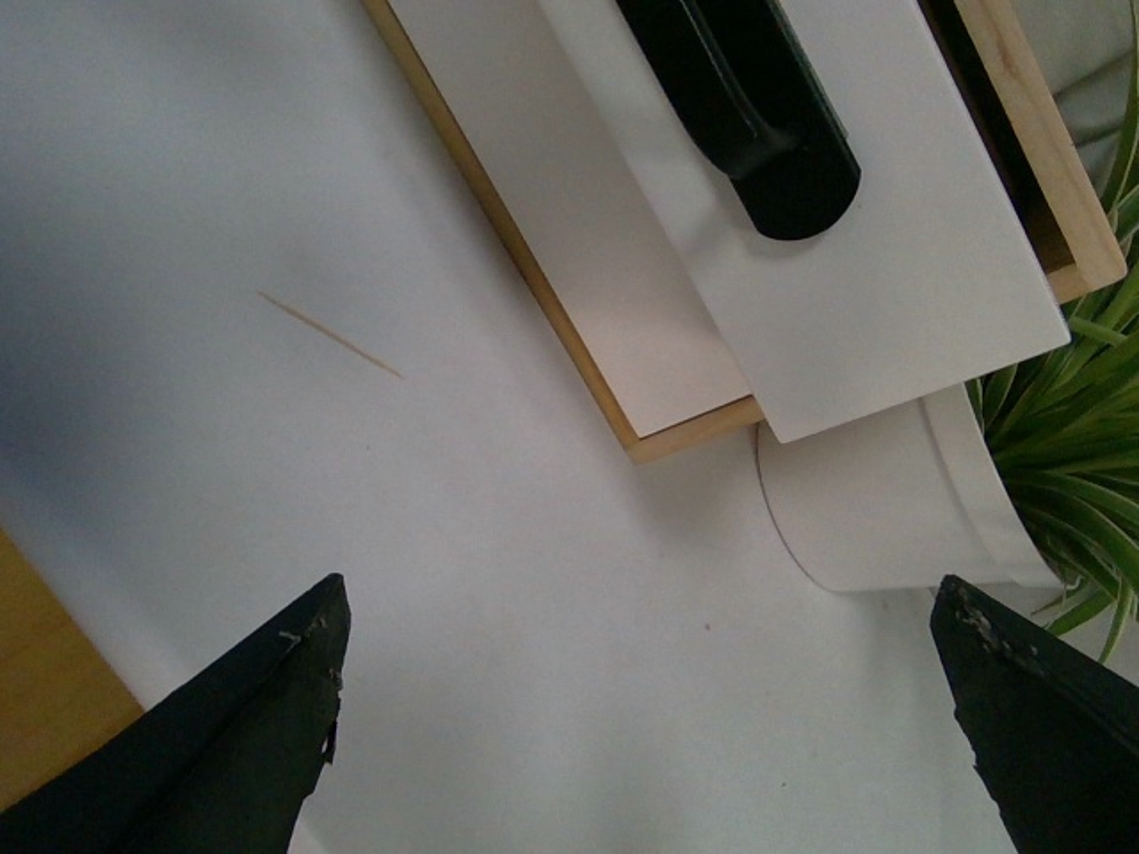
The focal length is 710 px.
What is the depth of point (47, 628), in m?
0.17
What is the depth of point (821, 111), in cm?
16.9
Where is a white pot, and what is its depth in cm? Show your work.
Position in the image: (890, 500)
Opposite edges: (780, 531), (1002, 487)
Apparent size = sqrt((1002 - 780)^2 + (531 - 487)^2) = 226 px
Physical size ≈ 13.0 cm
Depth = focal length * physical size / apparent size = 710 * 13.0 / 226 = 40.8 cm
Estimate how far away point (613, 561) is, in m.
0.32
